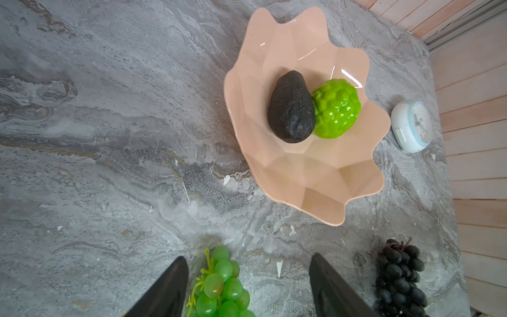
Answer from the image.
The true width of the bumpy lime-green ball seen at (337, 103) is fifty-eight millimetres.
Along the camera's viewing axis, the fruit bowl is two hundred fifty-four millimetres out.
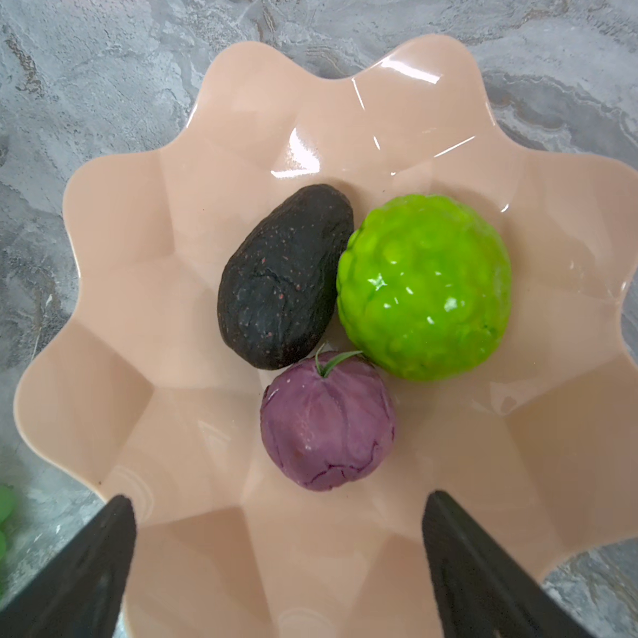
The true width of the small dull-purple ball seen at (327, 420) is fifty-four millimetres.
Along the camera's viewing axis, the dark avocado is one hundred sixty-one millimetres out.
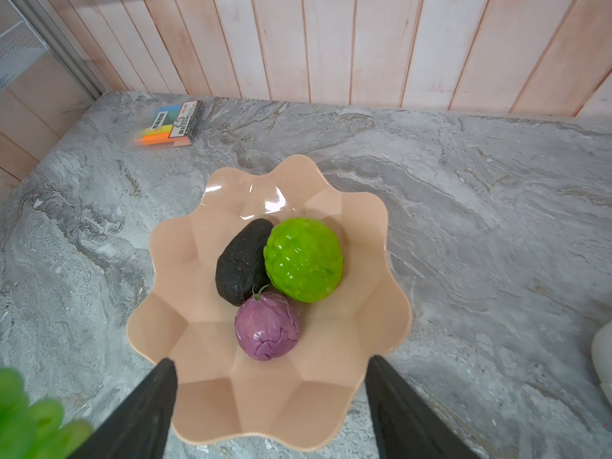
Along the camera's viewing axis, the bumpy lime-green ball seen at (302, 252) is two hundred nineteen millimetres out.
